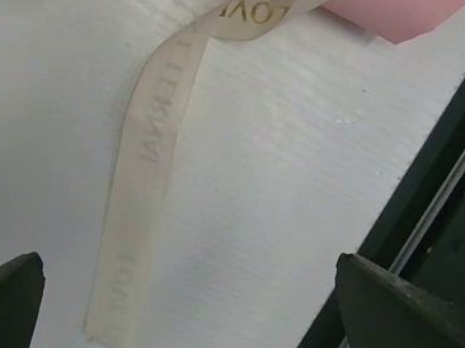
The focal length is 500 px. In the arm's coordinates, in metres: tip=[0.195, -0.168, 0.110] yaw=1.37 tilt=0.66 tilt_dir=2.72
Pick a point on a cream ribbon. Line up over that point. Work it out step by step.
Cream ribbon: at (160, 95)
Where the gripper would land: (157, 198)
Error right in the image ~ 0.001 m
Error up in the image ~ 0.048 m
Image right, in the arm's axes = (cos(yaw), sin(yaw)) = (cos(1.37), sin(1.37)) = (0.199, 0.980)
Image up, in the arm's axes = (-sin(yaw), cos(yaw)) = (-0.980, 0.199)
Move = error right * image right + error up * image up = 0.001 * (0.199, 0.980) + 0.048 * (-0.980, 0.199) = (-0.047, 0.011) m
Goal = tip + move = (0.195, -0.168) + (-0.047, 0.011) = (0.148, -0.157) m
Length of the move = sqrt((-0.047)**2 + 0.011**2) = 0.048 m
Lined up already (within 0.02 m)? 0.048 >= 0.02, so no
